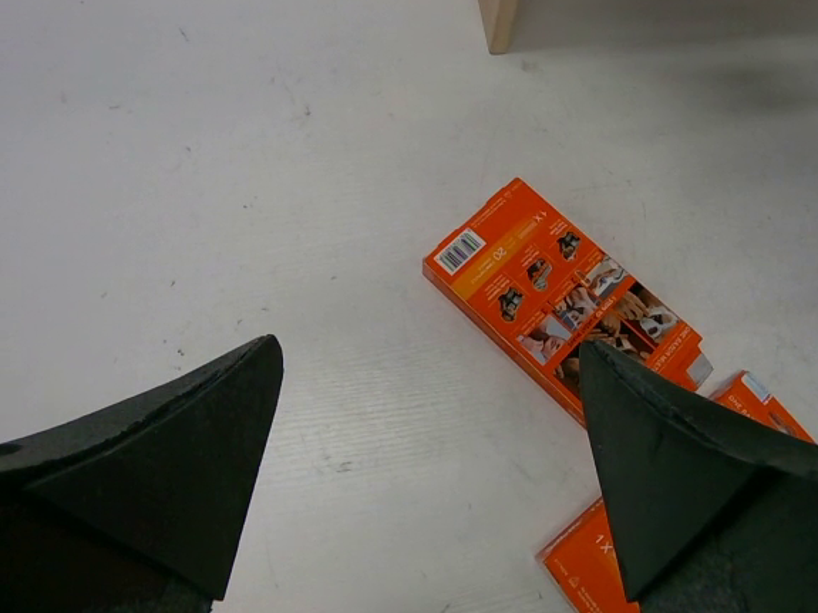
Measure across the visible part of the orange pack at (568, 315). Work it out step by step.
Real size ≈ 10.1 cm
Edge pixels: (520, 366), (617, 264)
Apparent size = √((617 − 520)² + (366 − 264)²) = 141 px
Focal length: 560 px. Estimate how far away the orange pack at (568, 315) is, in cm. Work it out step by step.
Depth = focal length × real size ÷ apparent size = 560 × 10.1 ÷ 141 = 40.1 cm
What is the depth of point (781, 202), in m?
0.452
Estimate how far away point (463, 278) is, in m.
0.382
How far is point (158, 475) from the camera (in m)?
0.086
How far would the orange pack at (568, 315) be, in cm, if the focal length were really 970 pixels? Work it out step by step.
Depth = focal length × real size ÷ apparent size = 970 × 10.1 ÷ 141 = 69.5 cm
